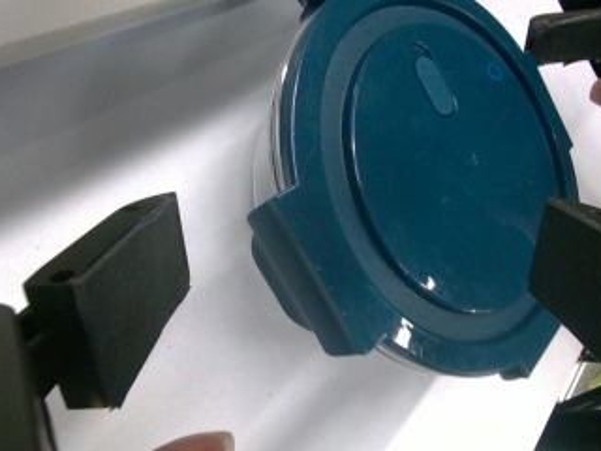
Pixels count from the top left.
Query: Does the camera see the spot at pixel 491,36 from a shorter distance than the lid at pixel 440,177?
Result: no
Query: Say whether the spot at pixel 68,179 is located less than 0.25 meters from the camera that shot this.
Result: yes
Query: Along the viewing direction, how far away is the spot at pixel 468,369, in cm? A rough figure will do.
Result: 13 centimeters
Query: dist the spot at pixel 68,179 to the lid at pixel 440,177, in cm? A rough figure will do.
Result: 13 centimeters
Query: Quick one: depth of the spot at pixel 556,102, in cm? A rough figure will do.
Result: 31 centimeters
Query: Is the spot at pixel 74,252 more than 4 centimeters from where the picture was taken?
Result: yes
